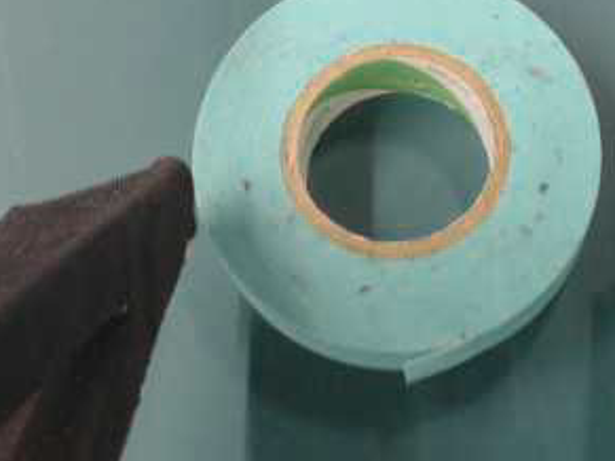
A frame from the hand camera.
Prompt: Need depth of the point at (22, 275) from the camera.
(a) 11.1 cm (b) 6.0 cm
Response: a

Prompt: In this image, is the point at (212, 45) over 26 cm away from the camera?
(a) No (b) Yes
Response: a

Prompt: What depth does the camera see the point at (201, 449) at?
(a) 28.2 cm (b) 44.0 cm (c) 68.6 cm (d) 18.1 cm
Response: d

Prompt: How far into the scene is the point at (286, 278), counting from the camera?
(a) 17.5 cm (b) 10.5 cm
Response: a

